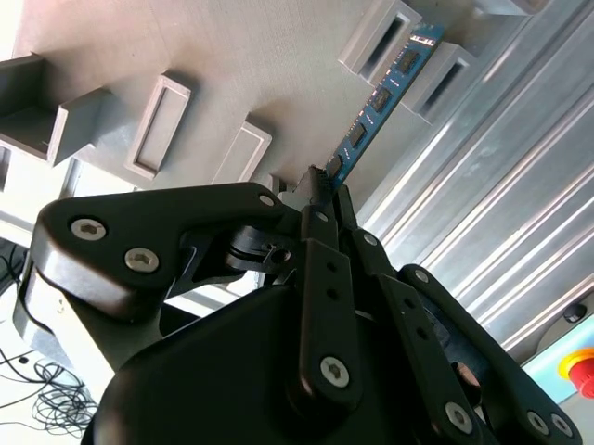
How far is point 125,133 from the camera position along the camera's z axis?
20.8 cm

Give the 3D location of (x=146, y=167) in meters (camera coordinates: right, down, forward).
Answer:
(-0.085, -0.030, 0.208)

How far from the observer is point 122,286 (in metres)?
0.069

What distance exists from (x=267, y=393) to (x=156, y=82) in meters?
0.179

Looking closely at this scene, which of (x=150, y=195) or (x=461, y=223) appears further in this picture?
(x=461, y=223)

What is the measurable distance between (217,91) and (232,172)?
0.147 ft

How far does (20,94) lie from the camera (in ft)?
0.599

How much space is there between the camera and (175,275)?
0.078 meters

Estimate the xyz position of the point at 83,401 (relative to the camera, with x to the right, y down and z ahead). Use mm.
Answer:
(-867, 744, 1480)

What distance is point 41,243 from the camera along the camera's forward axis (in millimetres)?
72

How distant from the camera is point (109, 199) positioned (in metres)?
0.086

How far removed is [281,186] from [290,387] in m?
0.162

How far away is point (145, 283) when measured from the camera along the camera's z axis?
0.072 m

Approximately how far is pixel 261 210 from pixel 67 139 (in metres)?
0.125

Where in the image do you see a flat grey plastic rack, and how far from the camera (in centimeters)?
(160, 126), 19.7 centimeters

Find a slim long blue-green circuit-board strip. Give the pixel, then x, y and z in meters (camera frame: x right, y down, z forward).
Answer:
[380,97], at (0.035, -0.050, 0.149)

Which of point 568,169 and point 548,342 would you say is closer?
point 568,169

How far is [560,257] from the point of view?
0.265 meters

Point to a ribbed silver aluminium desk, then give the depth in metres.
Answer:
[483,213], 0.245 metres

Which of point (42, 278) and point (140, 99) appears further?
point (140, 99)
